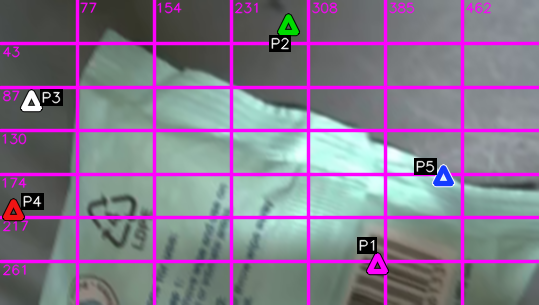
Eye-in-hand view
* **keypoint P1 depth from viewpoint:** 9.7cm
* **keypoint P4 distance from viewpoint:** 12.3cm
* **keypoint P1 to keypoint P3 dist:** 7.7cm
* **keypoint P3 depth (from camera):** 12.2cm
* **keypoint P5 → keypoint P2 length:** 4.0cm
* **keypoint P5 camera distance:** 10.5cm
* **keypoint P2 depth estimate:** 10.8cm
